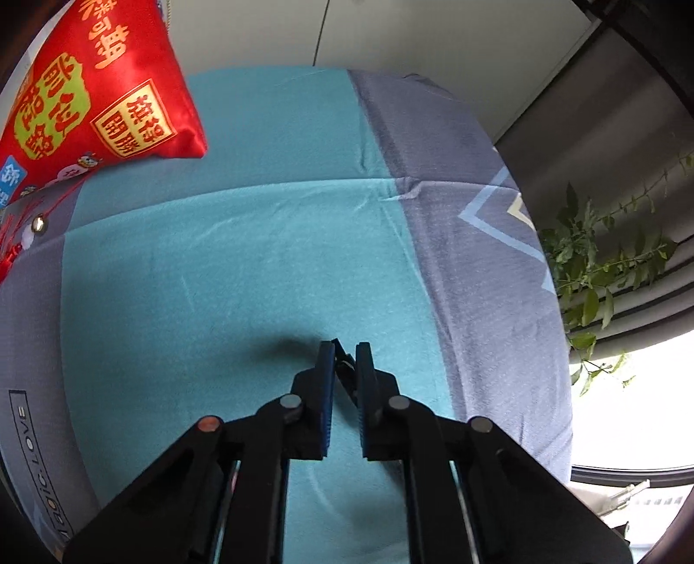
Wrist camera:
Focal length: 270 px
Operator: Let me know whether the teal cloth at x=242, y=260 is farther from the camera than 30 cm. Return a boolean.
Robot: False
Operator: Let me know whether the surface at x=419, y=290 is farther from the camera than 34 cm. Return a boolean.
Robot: False
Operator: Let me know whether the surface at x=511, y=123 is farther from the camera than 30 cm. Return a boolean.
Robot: True
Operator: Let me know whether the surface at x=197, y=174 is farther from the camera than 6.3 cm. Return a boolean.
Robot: True
